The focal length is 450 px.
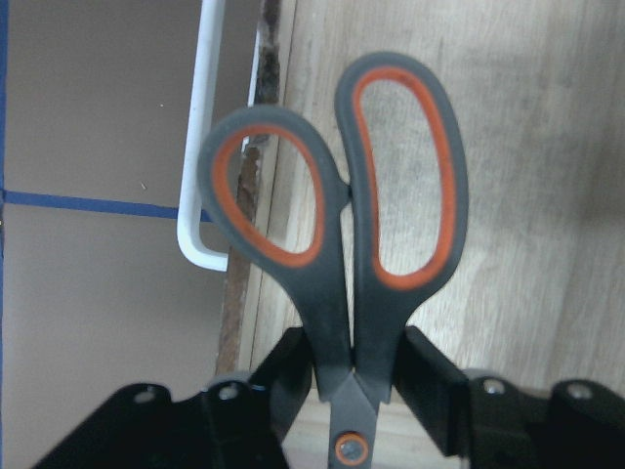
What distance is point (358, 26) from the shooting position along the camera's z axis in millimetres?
262

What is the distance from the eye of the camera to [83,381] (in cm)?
37.1

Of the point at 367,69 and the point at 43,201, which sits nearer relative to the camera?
the point at 367,69

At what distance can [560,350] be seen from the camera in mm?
258

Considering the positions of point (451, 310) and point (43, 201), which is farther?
point (43, 201)

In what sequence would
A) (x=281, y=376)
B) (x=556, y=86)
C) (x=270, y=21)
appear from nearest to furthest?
(x=281, y=376) → (x=270, y=21) → (x=556, y=86)

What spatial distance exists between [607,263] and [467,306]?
0.08 m

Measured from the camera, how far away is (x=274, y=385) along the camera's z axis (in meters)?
0.10

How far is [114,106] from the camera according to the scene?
36.8cm

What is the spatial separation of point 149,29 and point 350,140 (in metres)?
0.32

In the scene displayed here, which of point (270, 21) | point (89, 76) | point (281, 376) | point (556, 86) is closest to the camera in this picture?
point (281, 376)

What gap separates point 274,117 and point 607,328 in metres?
0.24

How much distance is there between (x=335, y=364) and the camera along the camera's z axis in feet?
0.42

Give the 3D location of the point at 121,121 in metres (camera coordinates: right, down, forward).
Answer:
(-0.159, -0.091, 0.368)

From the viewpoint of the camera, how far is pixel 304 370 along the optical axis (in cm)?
12.7

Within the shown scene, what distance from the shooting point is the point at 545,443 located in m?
0.10

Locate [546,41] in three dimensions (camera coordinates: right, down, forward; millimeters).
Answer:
(131, -110, 257)

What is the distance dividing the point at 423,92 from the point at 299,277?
0.07 metres

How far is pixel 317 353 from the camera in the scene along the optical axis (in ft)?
0.42

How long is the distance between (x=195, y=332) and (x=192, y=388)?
0.151 ft

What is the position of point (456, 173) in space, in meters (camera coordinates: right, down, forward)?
(0.044, -0.019, 0.142)

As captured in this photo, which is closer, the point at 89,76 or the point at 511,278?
the point at 511,278
